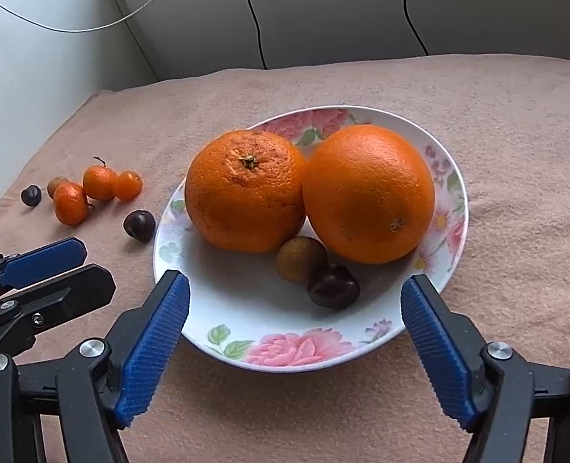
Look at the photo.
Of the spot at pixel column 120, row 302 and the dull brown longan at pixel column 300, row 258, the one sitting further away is the spot at pixel column 120, row 302.
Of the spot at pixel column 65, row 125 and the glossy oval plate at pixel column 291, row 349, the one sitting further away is the spot at pixel column 65, row 125.
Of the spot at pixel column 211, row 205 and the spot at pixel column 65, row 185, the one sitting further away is the spot at pixel column 65, row 185.
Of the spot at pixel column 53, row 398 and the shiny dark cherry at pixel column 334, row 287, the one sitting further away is the shiny dark cherry at pixel column 334, row 287.
